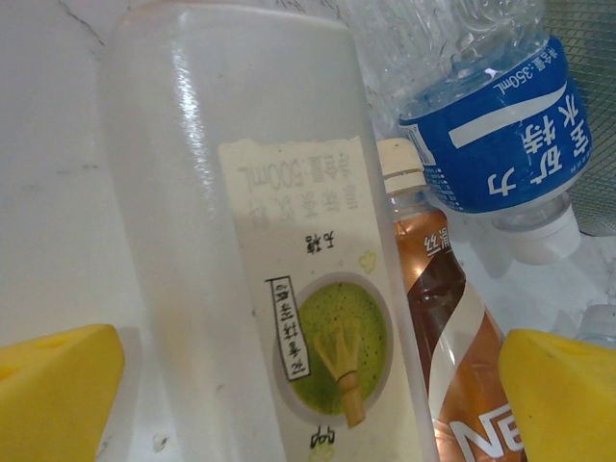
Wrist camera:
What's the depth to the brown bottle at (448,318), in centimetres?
11.7 cm, roughly.
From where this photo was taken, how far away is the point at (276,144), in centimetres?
Roughly 7.1 cm.
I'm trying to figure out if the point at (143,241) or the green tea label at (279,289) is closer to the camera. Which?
Looks like the green tea label at (279,289).
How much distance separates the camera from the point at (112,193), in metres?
About 0.107 m from the camera.
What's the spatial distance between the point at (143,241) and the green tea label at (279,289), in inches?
2.4 in
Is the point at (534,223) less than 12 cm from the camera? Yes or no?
No.
